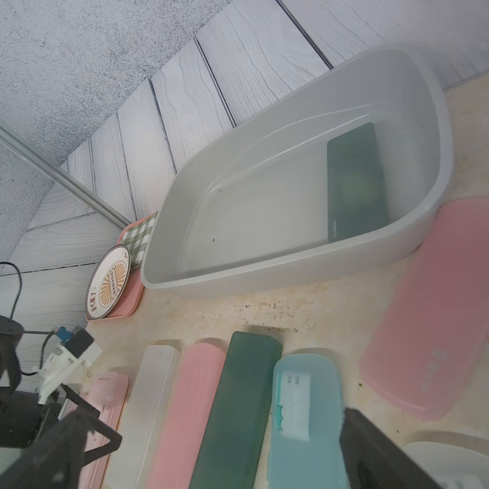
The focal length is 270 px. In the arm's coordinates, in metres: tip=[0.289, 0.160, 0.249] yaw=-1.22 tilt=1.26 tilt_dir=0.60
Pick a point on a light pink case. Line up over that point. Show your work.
Light pink case: pixel (425, 347)
Where the gripper would land: (384, 472)
Gap right in the image ≈ 0.068 m
Gap up in the image ≈ 0.084 m
Image right, in the arm's axes = (cos(yaw), sin(yaw)) = (cos(-1.22), sin(-1.22)) = (0.344, -0.939)
Image up, in the arm's axes = (-sin(yaw), cos(yaw)) = (0.939, 0.344)
Move = gap right · image right + gap up · image up = 0.068 · (0.344, -0.939) + 0.084 · (0.939, 0.344) = (0.102, -0.035) m
Goal = tip + move = (0.289, 0.160) + (0.102, -0.035) = (0.391, 0.125) m
Distance to move = √(0.102² + (-0.035)²) = 0.108 m
Lined up already (within 0.02 m)? 0.108 ≥ 0.02, so no
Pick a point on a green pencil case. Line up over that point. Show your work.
Green pencil case: pixel (226, 462)
Where the gripper would land: (384, 472)
Gap right in the image ≈ -0.153 m
Gap up in the image ≈ 0.012 m
Image right, in the arm's axes = (cos(yaw), sin(yaw)) = (cos(-1.22), sin(-1.22)) = (0.344, -0.939)
Image up, in the arm's axes = (-sin(yaw), cos(yaw)) = (0.939, 0.344)
Move = gap right · image right + gap up · image up = -0.153 · (0.344, -0.939) + 0.012 · (0.939, 0.344) = (-0.041, 0.148) m
Goal = tip + move = (0.289, 0.160) + (-0.041, 0.148) = (0.248, 0.308) m
Distance to move = √((-0.041)² + 0.148²) = 0.154 m
Lined up already (within 0.02 m)? 0.154 ≥ 0.02, so no
